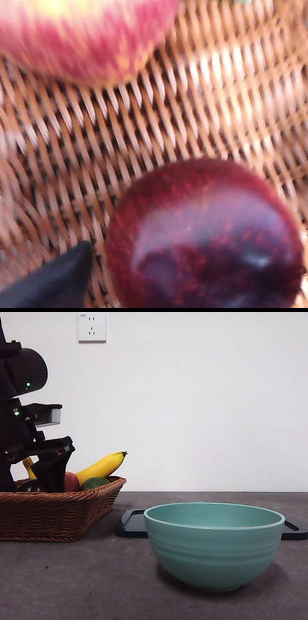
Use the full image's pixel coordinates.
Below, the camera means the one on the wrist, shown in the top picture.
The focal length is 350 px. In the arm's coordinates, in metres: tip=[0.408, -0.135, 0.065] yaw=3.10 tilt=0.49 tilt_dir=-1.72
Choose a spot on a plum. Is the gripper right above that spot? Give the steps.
Plum: pixel (205, 252)
Going straight down, the gripper lands at: (208, 248)
Error right in the image ~ -0.002 m
Error up in the image ~ 0.002 m
Image right, in the arm's axes = (cos(yaw), sin(yaw)) = (cos(3.10), sin(3.10)) = (-0.999, 0.042)
Image up, in the arm's axes = (-sin(yaw), cos(yaw)) = (-0.042, -0.999)
Move = error right * image right + error up * image up = -0.002 * (-0.999, 0.042) + 0.002 * (-0.042, -0.999) = (0.002, -0.002) m
Target = tip + move = (0.408, -0.135) + (0.002, -0.002) = (0.410, -0.137) m
Distance to move = sqrt(0.002**2 + (-0.002)**2) = 0.003 m
Lined up (within 0.02 m)? 0.003 < 0.02, so yes
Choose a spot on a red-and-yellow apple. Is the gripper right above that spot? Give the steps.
Red-and-yellow apple: pixel (69, 27)
Going straight down, the gripper lands at: (208, 248)
Error right in the image ~ -0.039 m
Error up in the image ~ 0.063 m
Image right, in the arm's axes = (cos(yaw), sin(yaw)) = (cos(3.10), sin(3.10)) = (-0.999, 0.042)
Image up, in the arm's axes = (-sin(yaw), cos(yaw)) = (-0.042, -0.999)
Move = error right * image right + error up * image up = -0.039 * (-0.999, 0.042) + 0.063 * (-0.042, -0.999) = (0.036, -0.065) m
Target = tip + move = (0.408, -0.135) + (0.036, -0.065) = (0.444, -0.200) m
Distance to move = sqrt(0.036**2 + (-0.065)**2) = 0.074 m
Lined up (within 0.02 m)? 0.074 >= 0.02, so no
